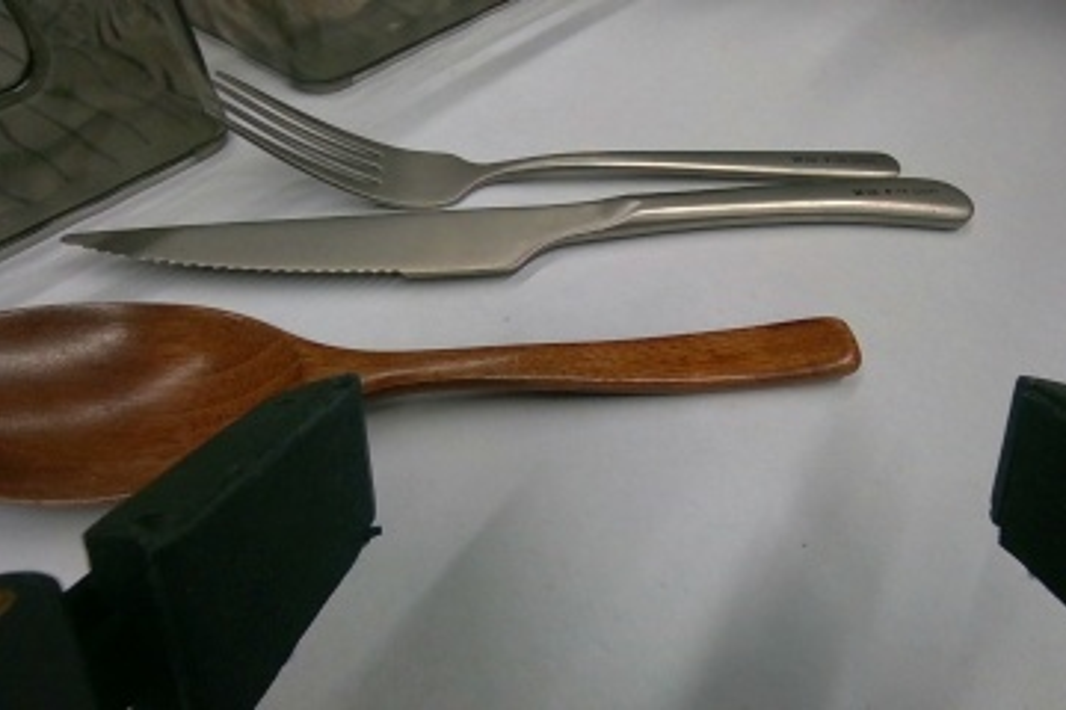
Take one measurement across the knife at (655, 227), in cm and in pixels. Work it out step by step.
Real span ~ 21.3 cm
Endpoints: (154, 262), (972, 206)
Span in the image = sqrt((972 - 154)**2 + (262 - 206)**2) = 820 px
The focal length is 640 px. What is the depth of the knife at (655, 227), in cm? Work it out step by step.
Depth = focal length * real span / span in the image = 640 * 21.3 / 820 = 16.6 cm
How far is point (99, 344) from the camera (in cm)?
11.4
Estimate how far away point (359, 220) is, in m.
0.155
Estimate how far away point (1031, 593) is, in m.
0.122
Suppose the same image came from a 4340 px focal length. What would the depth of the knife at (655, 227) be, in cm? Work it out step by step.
Depth = focal length * real span / span in the image = 4340 * 21.3 / 820 = 112.7 cm
